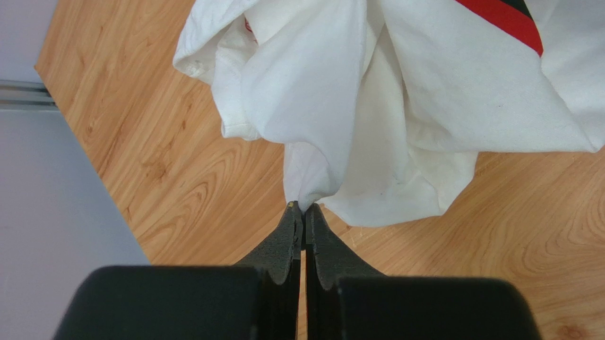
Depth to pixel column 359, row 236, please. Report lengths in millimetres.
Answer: It's roughly 252 mm from the lens.
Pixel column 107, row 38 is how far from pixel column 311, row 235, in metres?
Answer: That's roughly 0.401 m.
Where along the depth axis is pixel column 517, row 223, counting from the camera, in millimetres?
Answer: The depth is 199 mm.
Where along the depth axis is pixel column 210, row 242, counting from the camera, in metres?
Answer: 0.335 m or so.
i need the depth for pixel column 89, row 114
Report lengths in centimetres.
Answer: I'd say 40.5 cm.
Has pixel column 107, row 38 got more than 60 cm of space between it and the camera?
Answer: no
